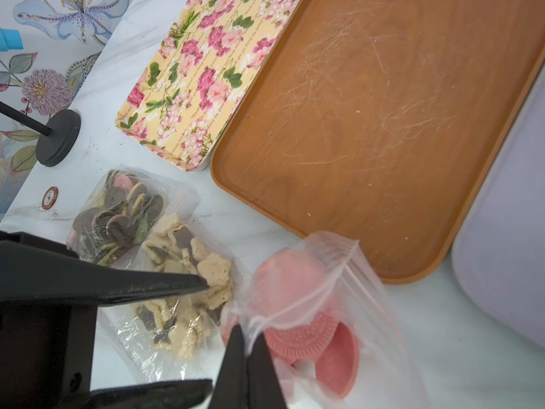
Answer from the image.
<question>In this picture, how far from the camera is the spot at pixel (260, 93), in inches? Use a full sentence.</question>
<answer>From the viewpoint of this photo, the spot at pixel (260, 93) is 11.5 inches away.</answer>
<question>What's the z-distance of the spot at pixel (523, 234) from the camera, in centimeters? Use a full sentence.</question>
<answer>Relative to the camera, the spot at pixel (523, 234) sits at a depth of 17.5 centimeters.</answer>
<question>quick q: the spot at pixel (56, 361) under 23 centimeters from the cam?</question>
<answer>Yes.</answer>
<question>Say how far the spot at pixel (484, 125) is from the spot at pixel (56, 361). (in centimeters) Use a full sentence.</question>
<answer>Measured in 3D, the distance from the spot at pixel (484, 125) to the spot at pixel (56, 361) is 28.8 centimeters.</answer>
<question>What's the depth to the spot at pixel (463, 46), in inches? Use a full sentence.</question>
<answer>The camera is separated from the spot at pixel (463, 46) by 8.8 inches.</answer>
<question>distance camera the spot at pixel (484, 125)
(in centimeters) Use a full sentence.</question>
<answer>The camera sees the spot at pixel (484, 125) at a depth of 20.1 centimeters.</answer>
